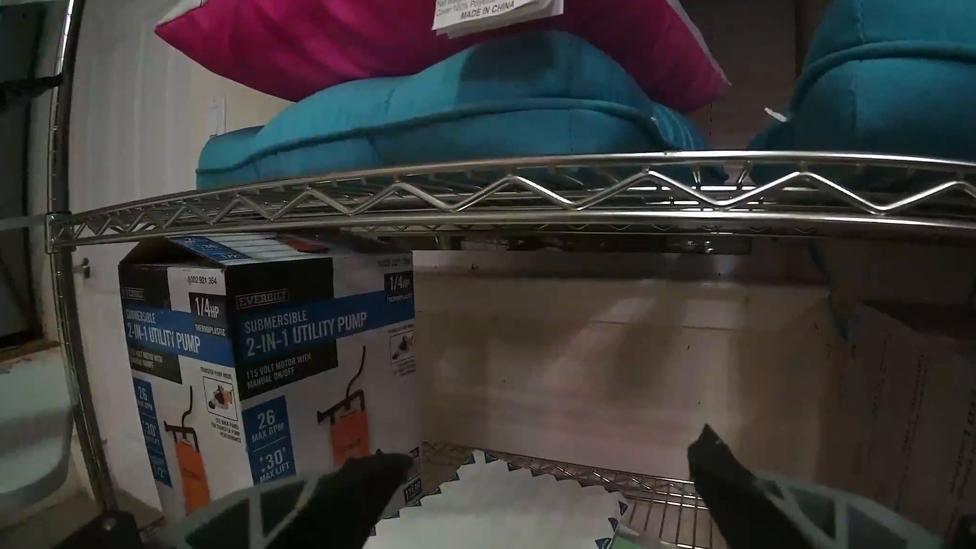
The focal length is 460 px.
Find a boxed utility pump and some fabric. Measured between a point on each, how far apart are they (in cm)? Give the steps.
Boxed utility pump: at (270, 343), depth ≈ 37.8 cm
Fabric: at (536, 91), depth ≈ 21.7 cm
Difference across the image ≈ 26.2 cm
Depth difference = 37.8 - 21.7 = 16.1 cm
Straight-line distance = sqrt(difference across the image^2 + depth difference^2) = sqrt(26.2^2 + 16.1^2) = 30.8 cm
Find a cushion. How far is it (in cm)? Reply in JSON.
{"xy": [329, 3], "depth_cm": 28.4}
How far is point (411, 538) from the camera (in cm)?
46.0
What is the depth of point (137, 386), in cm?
42.2
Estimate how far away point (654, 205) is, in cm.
18.5
